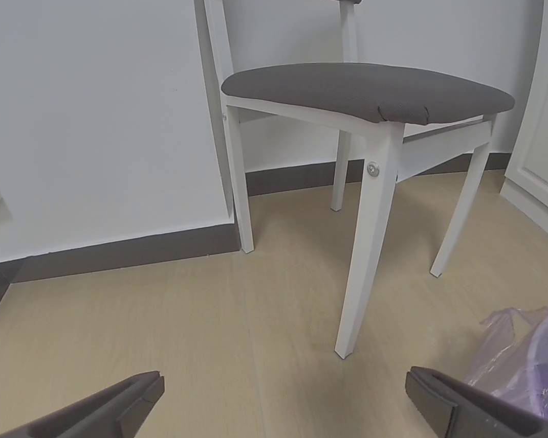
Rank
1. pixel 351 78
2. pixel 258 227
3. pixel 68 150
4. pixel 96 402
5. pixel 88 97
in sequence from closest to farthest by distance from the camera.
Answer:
pixel 96 402 → pixel 351 78 → pixel 88 97 → pixel 68 150 → pixel 258 227

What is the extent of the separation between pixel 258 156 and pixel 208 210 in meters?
0.330

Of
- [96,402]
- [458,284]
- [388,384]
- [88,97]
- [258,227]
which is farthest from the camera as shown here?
[258,227]

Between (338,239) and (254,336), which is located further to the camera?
(338,239)

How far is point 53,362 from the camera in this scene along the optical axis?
433mm

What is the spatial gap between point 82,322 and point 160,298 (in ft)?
0.699

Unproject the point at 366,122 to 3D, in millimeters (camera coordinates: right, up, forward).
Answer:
(82, 88, 225)

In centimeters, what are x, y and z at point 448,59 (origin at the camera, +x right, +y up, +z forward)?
(62.1, 59.1, 77.3)

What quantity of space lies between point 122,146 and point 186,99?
172 millimetres

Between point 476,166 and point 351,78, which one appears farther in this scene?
point 476,166

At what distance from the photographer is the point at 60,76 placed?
0.412m

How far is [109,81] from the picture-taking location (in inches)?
17.46

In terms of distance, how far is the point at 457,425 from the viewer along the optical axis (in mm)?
51

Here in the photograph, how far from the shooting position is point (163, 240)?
650mm

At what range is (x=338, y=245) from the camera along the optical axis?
70.4 cm

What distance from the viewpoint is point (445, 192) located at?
3.006 feet

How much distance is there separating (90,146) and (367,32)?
0.824 metres

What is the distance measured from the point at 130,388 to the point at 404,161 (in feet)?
0.913

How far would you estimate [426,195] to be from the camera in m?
0.902

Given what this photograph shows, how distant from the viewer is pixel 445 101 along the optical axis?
0.200 metres

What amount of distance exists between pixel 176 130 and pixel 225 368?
48.1 centimetres

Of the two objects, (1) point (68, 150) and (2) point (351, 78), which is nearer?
(2) point (351, 78)

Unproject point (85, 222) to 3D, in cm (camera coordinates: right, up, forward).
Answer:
(-47.8, 0.0, 58.8)
